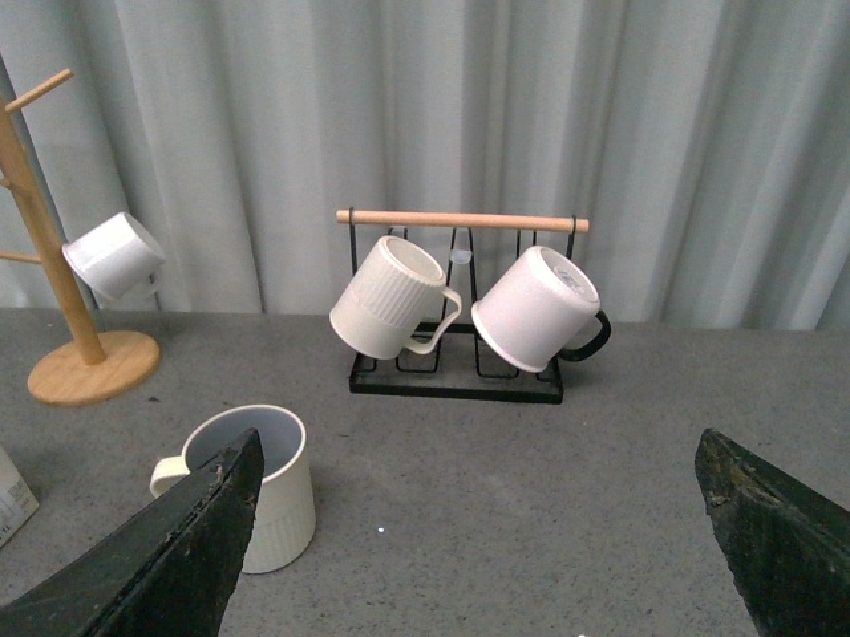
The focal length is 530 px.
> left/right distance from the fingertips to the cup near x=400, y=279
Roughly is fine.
Best guess: 3 cm left.
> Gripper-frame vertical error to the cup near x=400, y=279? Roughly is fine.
Move the gripper 13 cm down.
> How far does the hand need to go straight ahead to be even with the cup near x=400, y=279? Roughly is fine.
About 36 cm.
